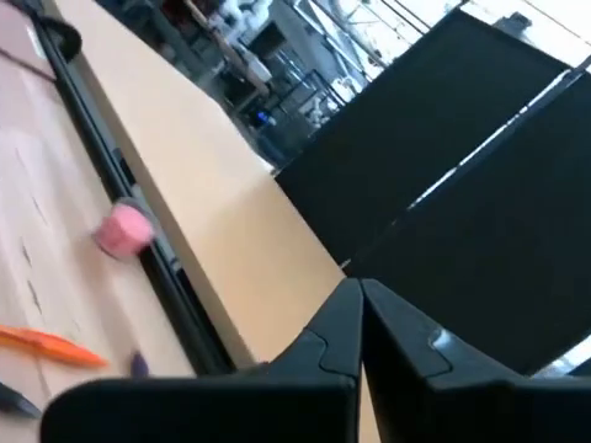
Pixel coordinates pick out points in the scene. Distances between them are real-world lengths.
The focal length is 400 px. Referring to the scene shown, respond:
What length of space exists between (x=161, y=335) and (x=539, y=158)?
1035 mm

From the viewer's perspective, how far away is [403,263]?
3.711 feet

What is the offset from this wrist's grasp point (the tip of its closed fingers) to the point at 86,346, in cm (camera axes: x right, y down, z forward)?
(-17.0, 7.3, 19.0)

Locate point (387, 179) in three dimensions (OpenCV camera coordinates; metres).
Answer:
(0.291, -0.134, 1.231)

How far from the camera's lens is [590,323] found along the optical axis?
0.869 metres

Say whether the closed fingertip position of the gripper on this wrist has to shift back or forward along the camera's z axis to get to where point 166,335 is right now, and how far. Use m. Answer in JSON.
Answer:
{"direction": "forward", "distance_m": 0.271}

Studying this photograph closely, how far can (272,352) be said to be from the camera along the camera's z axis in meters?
0.437

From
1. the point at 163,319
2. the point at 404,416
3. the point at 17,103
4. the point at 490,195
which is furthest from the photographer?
the point at 490,195

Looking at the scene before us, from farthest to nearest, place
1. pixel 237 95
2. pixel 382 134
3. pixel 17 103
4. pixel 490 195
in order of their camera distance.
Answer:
pixel 237 95 → pixel 382 134 → pixel 490 195 → pixel 17 103

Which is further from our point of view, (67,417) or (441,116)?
(441,116)

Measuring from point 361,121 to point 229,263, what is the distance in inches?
37.80

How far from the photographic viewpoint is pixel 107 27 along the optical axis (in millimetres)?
979

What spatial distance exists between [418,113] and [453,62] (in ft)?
0.673

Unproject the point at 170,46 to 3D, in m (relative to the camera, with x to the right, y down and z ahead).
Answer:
(-1.111, -1.571, 3.600)

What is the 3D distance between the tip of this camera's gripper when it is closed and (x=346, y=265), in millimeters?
1120

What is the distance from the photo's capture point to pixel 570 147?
0.969 metres

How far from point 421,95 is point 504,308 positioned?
709 millimetres

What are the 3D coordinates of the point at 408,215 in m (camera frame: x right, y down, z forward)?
(0.337, -0.017, 1.158)

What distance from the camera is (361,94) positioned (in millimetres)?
1393

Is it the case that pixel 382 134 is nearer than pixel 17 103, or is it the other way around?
pixel 17 103

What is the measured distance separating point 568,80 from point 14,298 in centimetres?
127.0

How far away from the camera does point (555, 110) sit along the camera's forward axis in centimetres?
101.3

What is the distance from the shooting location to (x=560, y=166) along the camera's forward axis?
38.20 inches

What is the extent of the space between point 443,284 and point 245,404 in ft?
3.656

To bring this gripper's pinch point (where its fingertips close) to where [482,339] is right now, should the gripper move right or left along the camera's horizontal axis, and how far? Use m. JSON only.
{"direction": "right", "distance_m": 0.459}

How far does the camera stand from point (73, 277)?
339mm

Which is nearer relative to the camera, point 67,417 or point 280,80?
point 67,417
